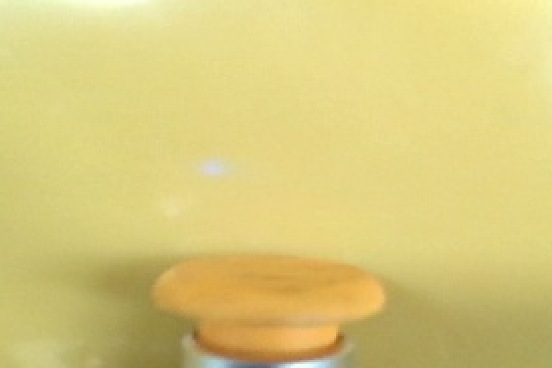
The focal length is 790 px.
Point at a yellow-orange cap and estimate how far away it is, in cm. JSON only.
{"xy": [261, 308], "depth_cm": 13.1}
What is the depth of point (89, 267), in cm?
15.0
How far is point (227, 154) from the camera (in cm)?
15.0
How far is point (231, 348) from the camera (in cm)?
13.2
